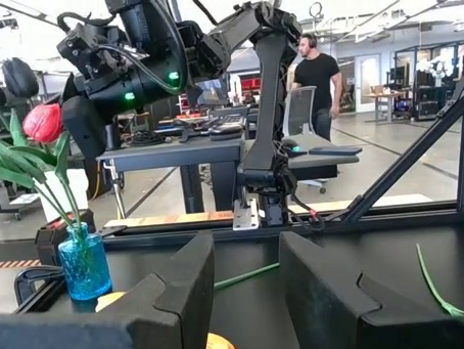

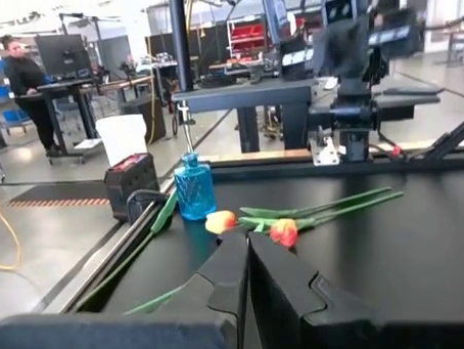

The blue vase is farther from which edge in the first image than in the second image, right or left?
Right.
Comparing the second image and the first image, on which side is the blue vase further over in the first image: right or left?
Left.
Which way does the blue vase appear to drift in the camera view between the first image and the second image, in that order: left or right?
Right.
